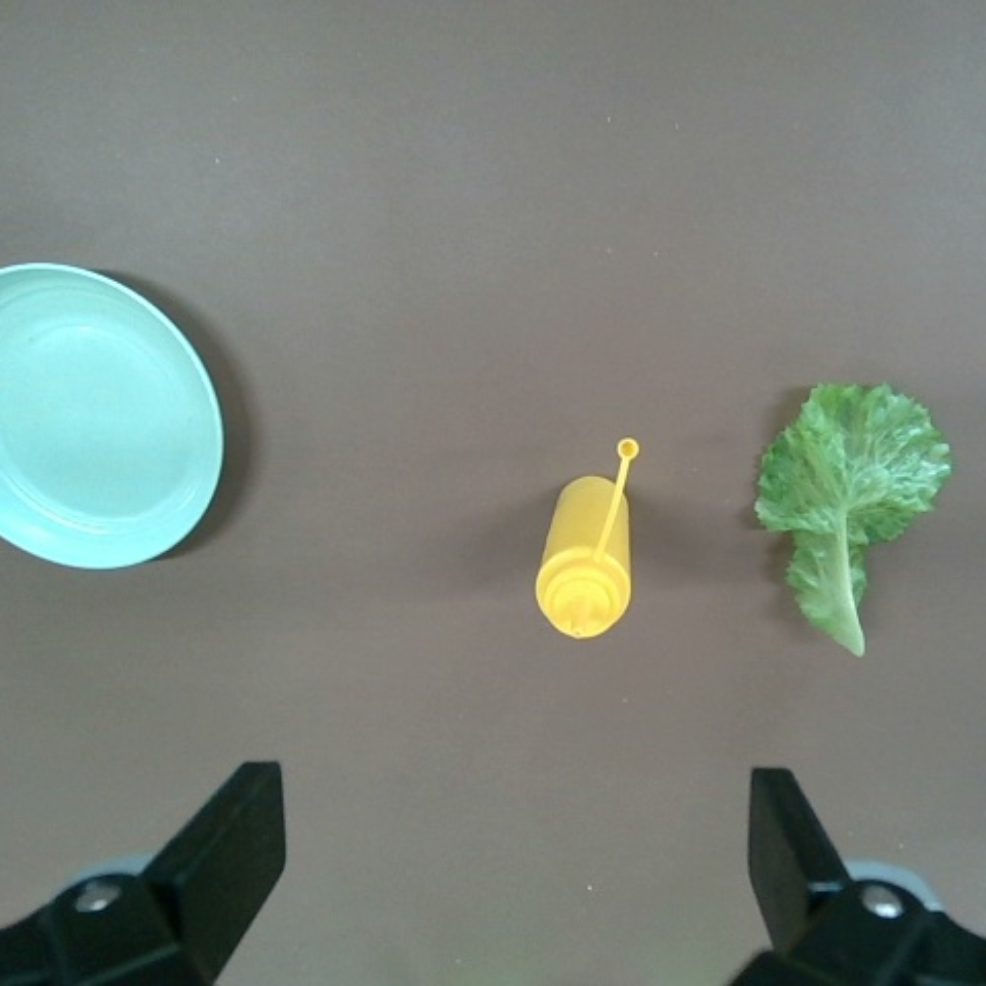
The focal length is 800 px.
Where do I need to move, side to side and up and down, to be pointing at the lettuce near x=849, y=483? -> 186 mm right, 28 mm up.
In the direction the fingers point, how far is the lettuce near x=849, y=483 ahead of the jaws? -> About 339 mm.
